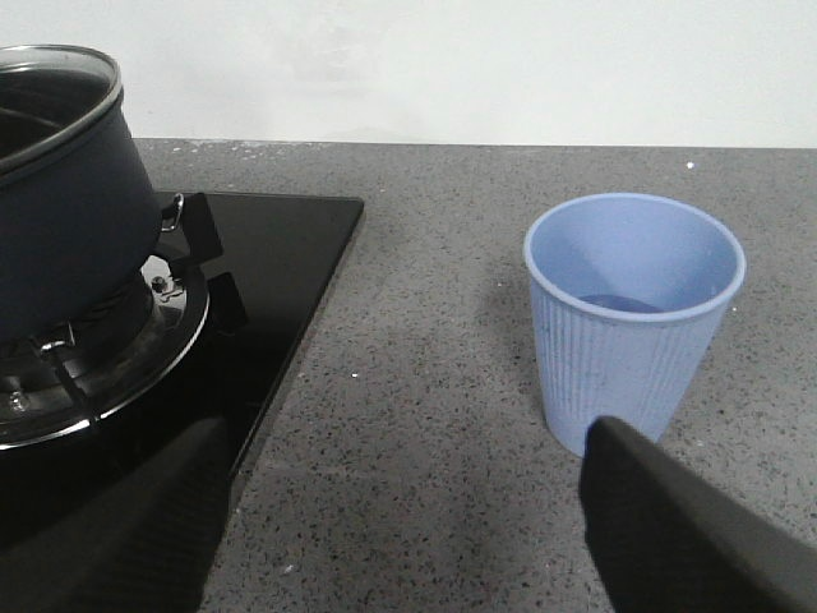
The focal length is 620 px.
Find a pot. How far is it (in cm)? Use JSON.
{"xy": [81, 216], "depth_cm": 28.9}
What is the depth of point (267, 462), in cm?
31.2
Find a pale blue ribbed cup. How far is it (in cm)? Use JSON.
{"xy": [636, 273], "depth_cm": 29.2}
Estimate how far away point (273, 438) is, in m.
0.323
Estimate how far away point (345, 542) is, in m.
0.277
